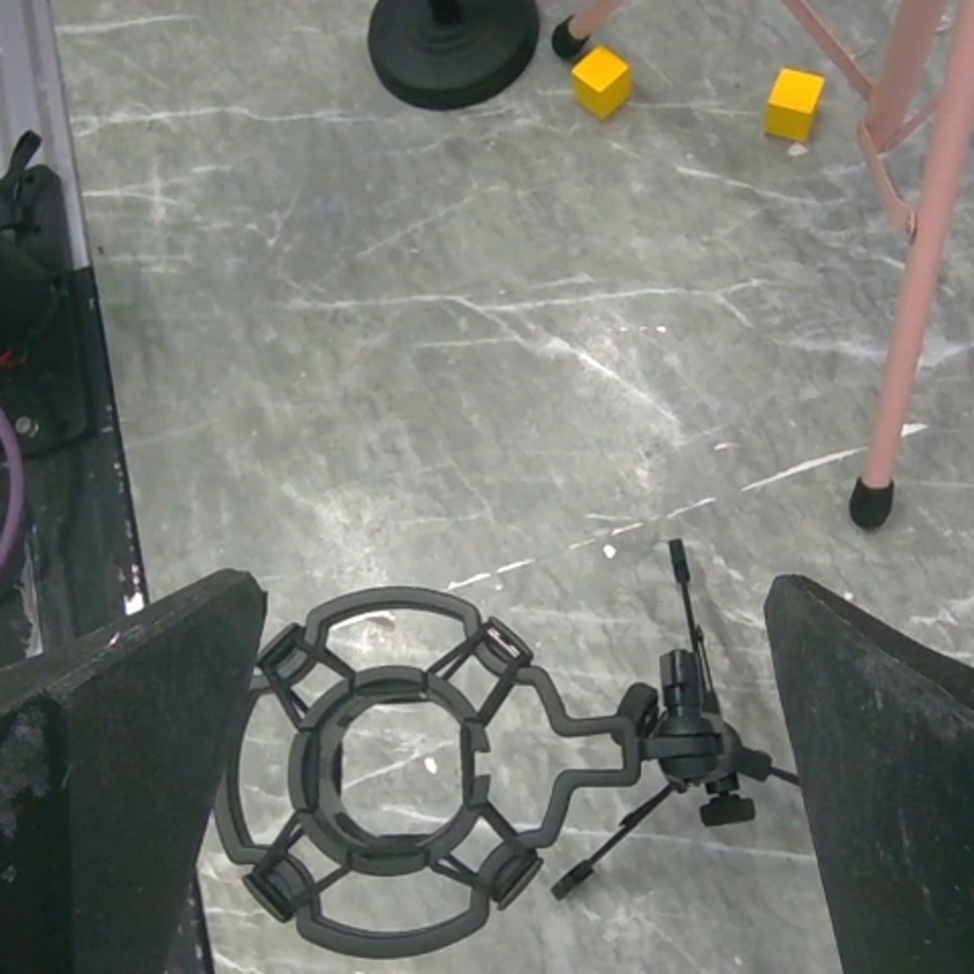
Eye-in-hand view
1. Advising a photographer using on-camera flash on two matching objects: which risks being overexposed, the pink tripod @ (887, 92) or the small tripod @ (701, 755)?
The small tripod.
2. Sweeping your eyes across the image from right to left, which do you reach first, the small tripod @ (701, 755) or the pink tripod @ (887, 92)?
The pink tripod.
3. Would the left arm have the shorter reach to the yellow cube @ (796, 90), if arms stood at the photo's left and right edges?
No.
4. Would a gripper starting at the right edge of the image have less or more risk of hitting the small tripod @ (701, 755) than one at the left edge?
More.
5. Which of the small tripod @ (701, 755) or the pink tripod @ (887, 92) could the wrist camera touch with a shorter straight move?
The small tripod.
